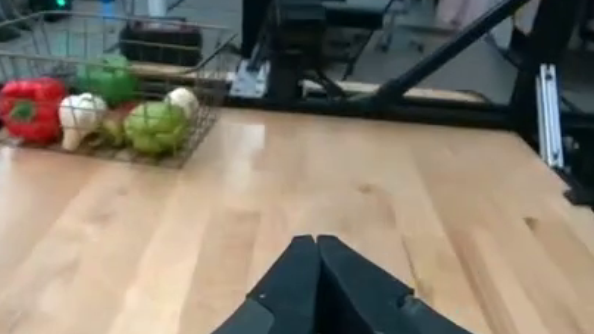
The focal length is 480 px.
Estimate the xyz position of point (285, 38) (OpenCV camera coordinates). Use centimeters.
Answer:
(-1.7, -18.1, 68.4)

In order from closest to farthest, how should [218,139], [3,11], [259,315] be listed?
[259,315], [218,139], [3,11]

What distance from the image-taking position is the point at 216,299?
0.368m

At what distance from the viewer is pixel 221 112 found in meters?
0.717

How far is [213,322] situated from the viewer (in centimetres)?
34.6

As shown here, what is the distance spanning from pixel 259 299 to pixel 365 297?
0.65 inches

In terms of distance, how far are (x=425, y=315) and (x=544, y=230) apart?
0.506 m

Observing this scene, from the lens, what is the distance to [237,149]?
0.609 meters

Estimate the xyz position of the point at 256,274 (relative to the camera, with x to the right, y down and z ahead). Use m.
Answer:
(-0.035, 0.091, 0.398)

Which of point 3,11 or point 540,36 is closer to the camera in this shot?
point 540,36

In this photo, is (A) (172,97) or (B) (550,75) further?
(B) (550,75)

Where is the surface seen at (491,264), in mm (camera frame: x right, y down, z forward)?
(179, 90, 446)

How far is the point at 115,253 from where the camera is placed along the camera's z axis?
0.404 m

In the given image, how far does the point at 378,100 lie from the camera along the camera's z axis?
745mm

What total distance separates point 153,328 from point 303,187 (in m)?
0.251

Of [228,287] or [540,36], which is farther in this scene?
[540,36]

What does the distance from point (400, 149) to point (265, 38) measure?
0.841 feet

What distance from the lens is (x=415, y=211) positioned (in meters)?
0.518

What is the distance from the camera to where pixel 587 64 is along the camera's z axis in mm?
4896

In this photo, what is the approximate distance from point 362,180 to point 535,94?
34.2 cm

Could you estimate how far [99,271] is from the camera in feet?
1.254

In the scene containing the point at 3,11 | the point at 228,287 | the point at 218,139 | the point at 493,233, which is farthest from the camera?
the point at 3,11

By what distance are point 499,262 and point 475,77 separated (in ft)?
13.831
